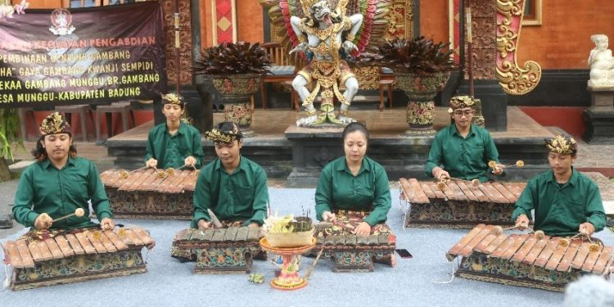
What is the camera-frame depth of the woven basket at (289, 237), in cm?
481.2
